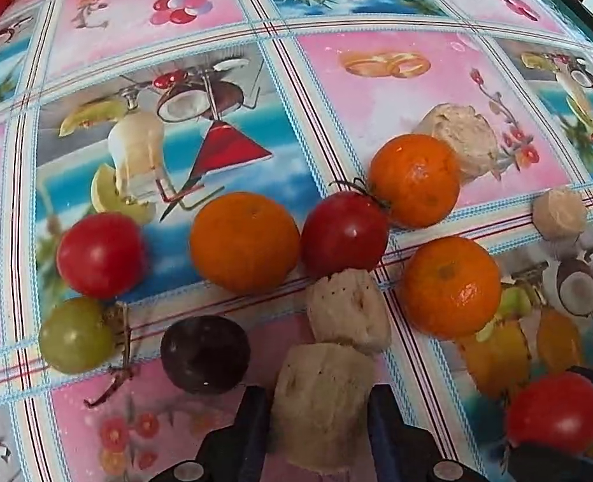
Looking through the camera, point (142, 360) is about 12.4 cm away.
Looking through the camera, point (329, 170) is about 16.4 cm away.
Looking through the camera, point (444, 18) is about 23.4 cm away.
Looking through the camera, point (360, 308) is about 11.2 cm away.
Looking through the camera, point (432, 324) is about 11.9 cm away.
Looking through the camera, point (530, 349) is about 13.6 cm away.
